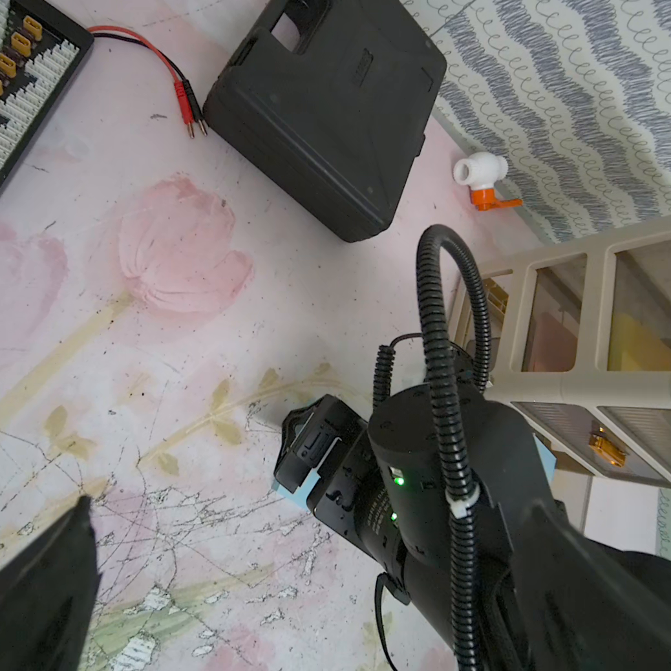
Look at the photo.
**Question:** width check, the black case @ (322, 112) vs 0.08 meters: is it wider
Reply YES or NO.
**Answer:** YES

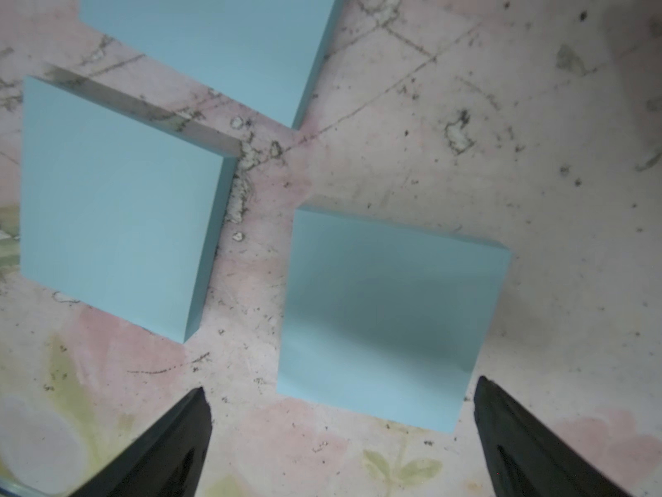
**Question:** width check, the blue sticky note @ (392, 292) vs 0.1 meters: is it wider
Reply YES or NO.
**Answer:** NO

